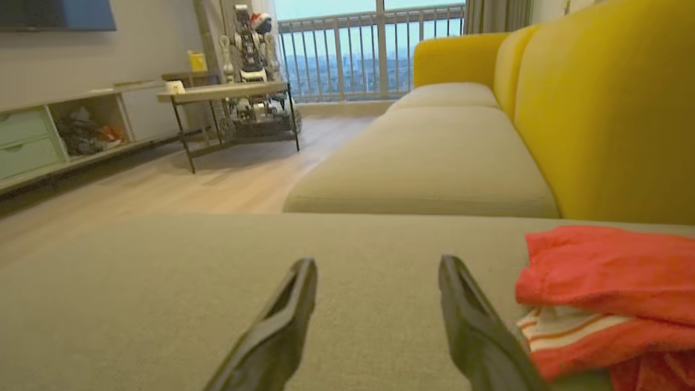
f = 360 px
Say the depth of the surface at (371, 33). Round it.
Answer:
Its depth is about 13 ft.
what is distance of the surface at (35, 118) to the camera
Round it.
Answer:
It's 7 ft away.
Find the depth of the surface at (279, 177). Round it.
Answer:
I'd estimate 7 ft.
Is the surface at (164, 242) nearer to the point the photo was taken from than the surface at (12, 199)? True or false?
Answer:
true
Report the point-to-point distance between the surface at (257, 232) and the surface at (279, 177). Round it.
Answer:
roughly 5 ft
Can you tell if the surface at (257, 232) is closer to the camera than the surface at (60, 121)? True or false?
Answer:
true
